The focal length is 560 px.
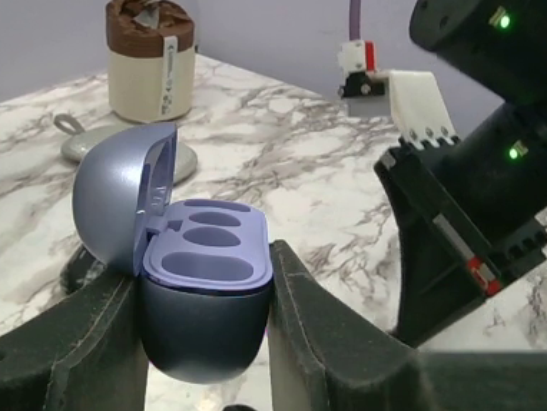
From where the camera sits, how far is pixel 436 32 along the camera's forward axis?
250 mm

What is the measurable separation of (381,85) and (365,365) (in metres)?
0.300

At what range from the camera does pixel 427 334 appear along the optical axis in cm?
35.7

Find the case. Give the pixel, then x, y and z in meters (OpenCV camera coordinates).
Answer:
(202, 264), at (-0.015, 0.012, 0.117)

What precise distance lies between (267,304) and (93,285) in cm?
3.5

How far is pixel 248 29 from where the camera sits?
91.5 centimetres

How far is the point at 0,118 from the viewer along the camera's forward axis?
682 mm

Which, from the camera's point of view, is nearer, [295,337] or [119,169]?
[295,337]

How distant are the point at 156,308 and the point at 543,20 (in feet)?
0.687

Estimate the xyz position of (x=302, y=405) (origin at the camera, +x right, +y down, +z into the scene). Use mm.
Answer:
(3, 24, 69)

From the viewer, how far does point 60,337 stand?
0.273 ft

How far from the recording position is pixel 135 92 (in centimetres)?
66.2

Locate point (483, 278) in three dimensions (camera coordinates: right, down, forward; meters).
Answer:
(0.109, 0.038, 0.302)

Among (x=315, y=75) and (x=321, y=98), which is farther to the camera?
(x=315, y=75)

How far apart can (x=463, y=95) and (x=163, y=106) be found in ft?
1.263

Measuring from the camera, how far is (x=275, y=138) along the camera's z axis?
68.9cm

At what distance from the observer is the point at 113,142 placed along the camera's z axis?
0.115m

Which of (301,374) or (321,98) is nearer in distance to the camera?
(301,374)
